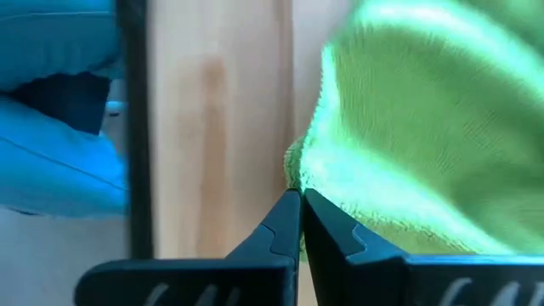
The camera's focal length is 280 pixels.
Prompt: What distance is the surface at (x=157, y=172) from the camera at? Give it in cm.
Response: 18.7 cm

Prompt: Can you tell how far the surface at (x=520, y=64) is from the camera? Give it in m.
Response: 0.146 m

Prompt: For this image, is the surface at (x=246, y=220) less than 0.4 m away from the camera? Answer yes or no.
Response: yes

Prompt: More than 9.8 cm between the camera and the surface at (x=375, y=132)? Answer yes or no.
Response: yes

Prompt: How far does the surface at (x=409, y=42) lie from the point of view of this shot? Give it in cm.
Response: 14.3 cm

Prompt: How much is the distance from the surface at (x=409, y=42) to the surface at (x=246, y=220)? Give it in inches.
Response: 5.5 in

